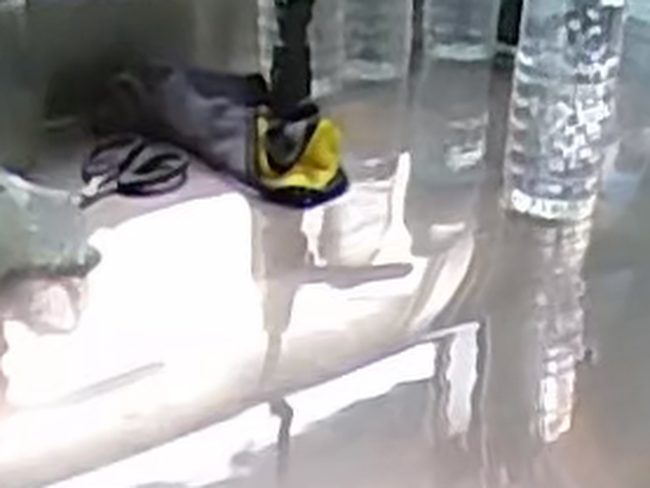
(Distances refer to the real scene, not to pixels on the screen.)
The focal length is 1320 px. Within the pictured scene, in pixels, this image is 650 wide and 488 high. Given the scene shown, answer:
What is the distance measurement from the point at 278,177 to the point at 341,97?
8.21 inches

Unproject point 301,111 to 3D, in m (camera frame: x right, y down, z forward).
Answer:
(-0.016, -0.092, 0.925)

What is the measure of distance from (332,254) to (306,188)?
237 mm

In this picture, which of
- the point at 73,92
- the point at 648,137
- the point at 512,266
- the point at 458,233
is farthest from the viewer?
the point at 648,137

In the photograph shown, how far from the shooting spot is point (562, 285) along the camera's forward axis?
2.634 ft

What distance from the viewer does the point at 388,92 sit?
1041 mm

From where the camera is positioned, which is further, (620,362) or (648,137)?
(648,137)

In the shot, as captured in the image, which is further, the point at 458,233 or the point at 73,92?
the point at 458,233

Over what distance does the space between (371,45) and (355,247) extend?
0.16m

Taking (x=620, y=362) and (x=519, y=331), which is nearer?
(x=519, y=331)

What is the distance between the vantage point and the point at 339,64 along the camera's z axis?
100.5cm

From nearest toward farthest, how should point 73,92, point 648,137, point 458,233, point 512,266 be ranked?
point 512,266 → point 73,92 → point 458,233 → point 648,137

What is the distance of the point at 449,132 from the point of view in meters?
1.13

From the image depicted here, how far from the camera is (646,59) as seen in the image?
1.16 m

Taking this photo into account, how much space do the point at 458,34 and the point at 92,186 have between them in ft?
1.43

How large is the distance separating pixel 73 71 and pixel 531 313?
339mm

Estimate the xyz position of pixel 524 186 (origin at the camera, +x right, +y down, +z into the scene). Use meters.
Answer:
(0.123, -0.035, 0.804)

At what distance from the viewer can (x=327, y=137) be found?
824 millimetres

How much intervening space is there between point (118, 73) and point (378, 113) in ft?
0.77

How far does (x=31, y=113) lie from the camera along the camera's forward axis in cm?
84.3

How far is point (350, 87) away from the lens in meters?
1.01

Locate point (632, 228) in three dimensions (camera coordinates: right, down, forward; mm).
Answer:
(215, -10, 905)

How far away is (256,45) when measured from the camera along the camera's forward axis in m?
0.99
